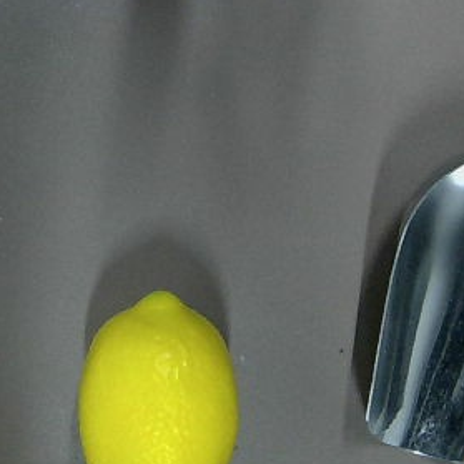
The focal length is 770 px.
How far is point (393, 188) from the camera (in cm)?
35.6
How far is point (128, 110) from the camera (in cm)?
34.9
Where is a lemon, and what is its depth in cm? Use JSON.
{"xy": [158, 393], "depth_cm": 28.5}
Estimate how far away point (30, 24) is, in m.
0.346
